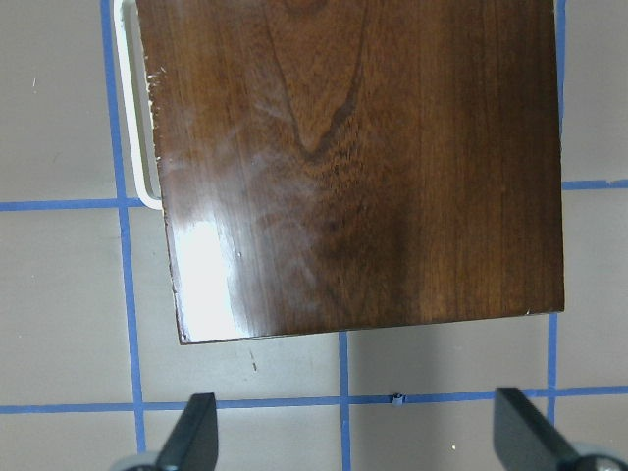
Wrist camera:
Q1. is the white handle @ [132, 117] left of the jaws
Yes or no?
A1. Yes.

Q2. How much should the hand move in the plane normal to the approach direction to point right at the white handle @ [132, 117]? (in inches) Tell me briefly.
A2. Shift 6.0 in left and 5.0 in up.

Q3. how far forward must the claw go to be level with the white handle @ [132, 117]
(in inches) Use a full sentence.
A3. Along the gripper's pointing direction, the white handle @ [132, 117] lies ahead of the fingertips by 7.8 in.

